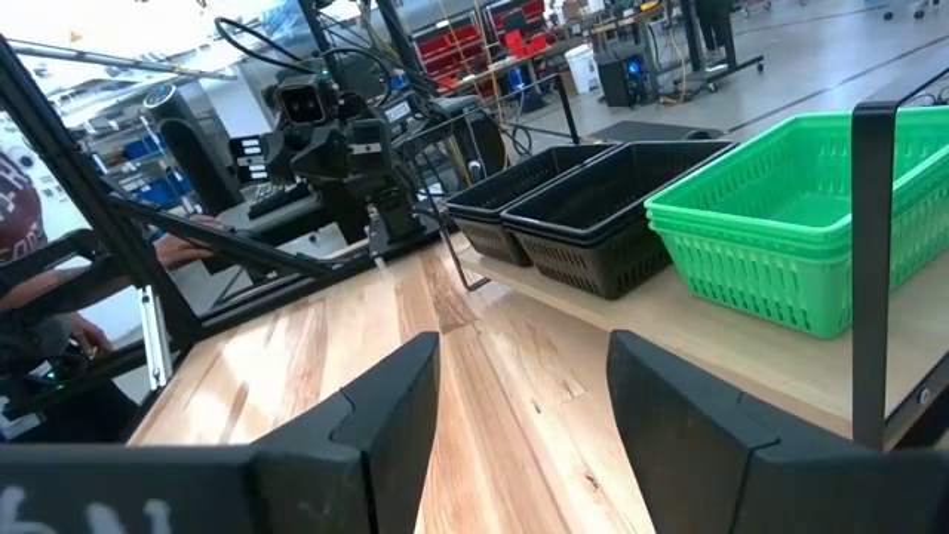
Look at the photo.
The distance from the fingertips to the green baskets at column 771, row 223 is 18.0 centimetres.
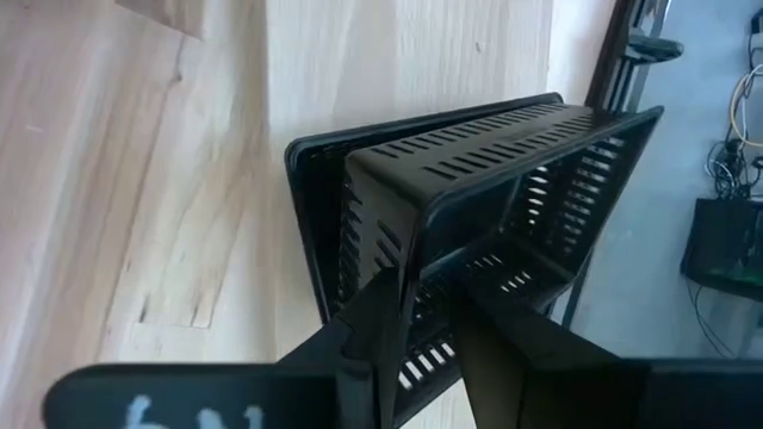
The distance from the fingertips to the black baskets at column 477, row 179 is 3.4 centimetres.
